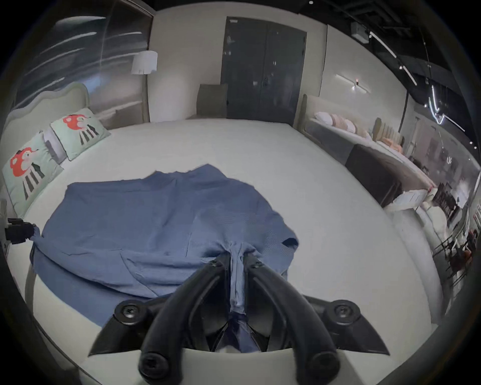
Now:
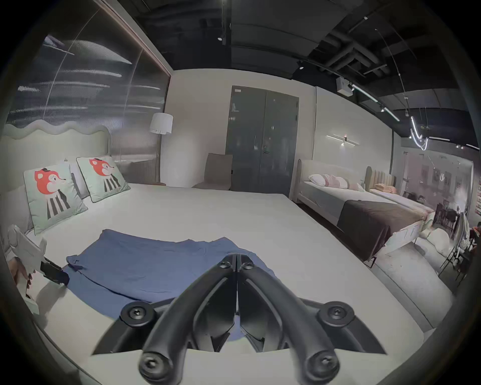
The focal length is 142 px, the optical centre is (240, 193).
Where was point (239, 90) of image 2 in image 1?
[235, 21]
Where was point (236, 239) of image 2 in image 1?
[224, 167]
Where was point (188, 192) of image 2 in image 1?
[175, 125]
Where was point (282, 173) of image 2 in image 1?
[285, 109]
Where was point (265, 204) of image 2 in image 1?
[266, 132]
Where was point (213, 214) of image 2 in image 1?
[200, 141]
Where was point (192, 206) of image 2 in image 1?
[176, 136]
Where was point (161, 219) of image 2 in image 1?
[134, 156]
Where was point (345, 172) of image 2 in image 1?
[353, 117]
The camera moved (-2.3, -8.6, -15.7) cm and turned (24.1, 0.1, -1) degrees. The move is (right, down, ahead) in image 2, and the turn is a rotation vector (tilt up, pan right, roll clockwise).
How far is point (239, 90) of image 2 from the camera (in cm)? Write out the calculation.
In image 1: (235, 21)
Lens distortion: too large to triangulate
Depth: about 240.8 cm
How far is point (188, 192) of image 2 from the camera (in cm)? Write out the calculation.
In image 1: (175, 125)
Lens distortion: too large to triangulate
Depth: about 111.8 cm
